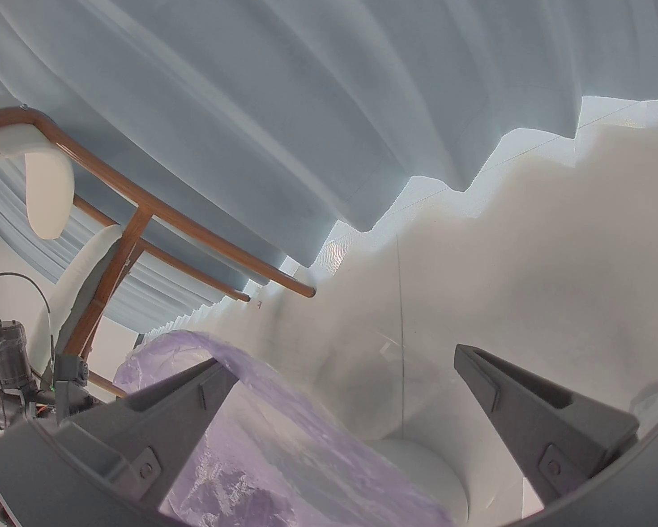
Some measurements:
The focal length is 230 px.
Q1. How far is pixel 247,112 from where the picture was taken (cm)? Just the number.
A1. 27.7

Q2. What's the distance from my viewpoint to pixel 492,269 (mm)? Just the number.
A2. 279

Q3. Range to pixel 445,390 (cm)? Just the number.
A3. 25.6

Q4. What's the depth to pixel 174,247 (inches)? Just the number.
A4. 24.2

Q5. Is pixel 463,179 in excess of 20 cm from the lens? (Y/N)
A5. Y

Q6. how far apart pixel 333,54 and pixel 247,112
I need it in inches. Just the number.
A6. 5.9

